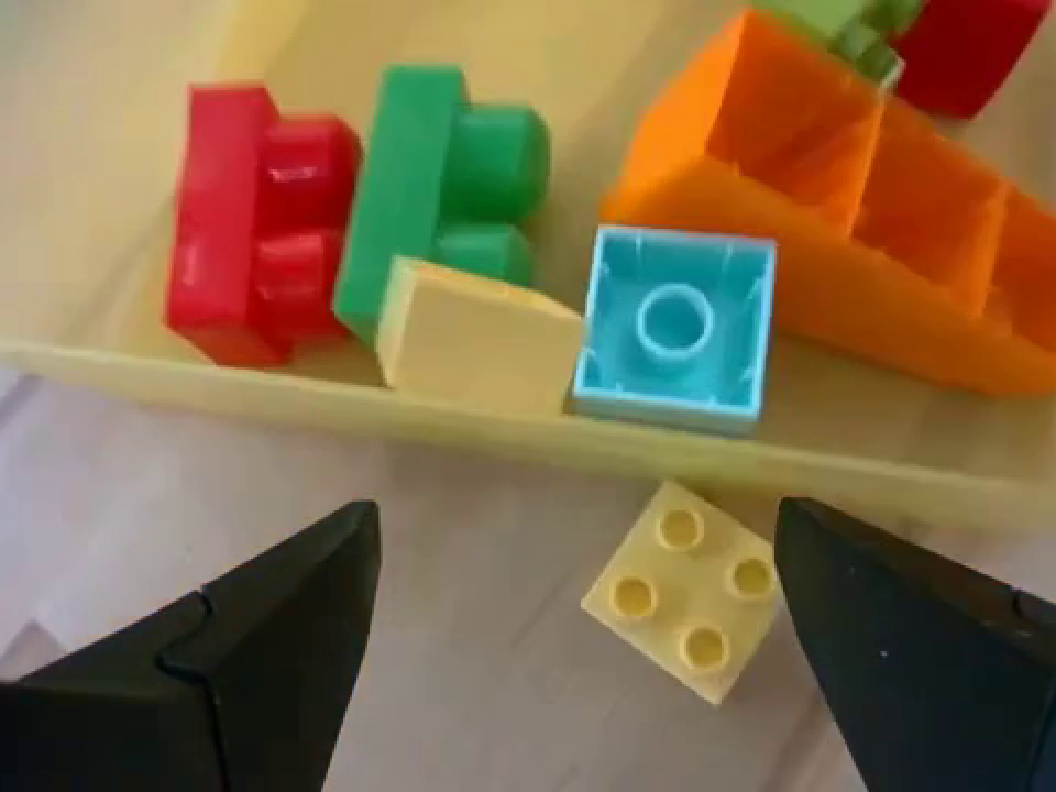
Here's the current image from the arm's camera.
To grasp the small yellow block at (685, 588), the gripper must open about 3.2 cm.
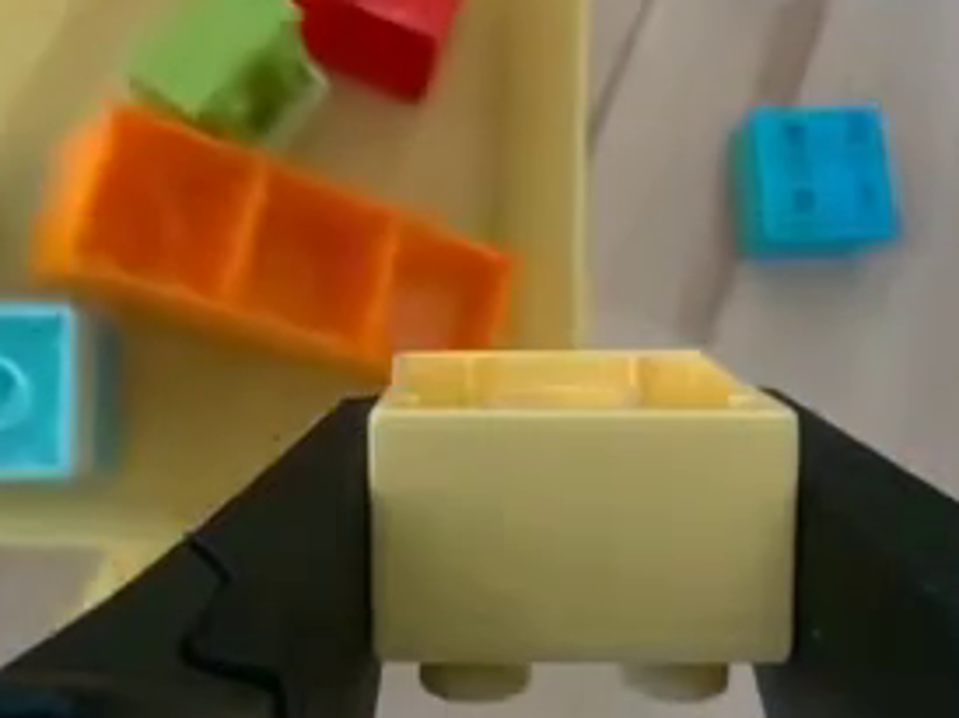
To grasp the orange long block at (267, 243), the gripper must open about 3.6 cm.
